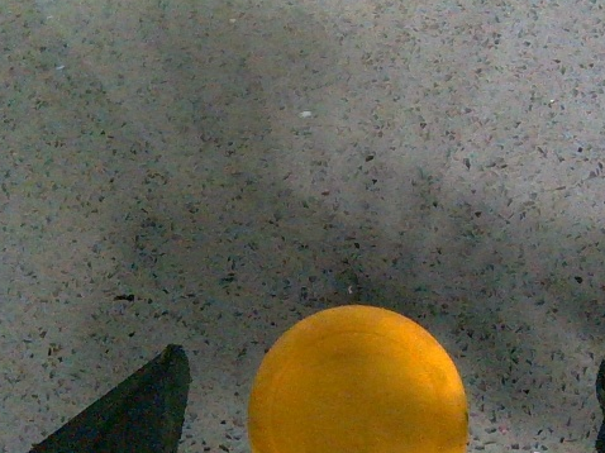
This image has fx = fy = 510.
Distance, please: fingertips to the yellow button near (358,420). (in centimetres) Close to 1.9 centimetres.
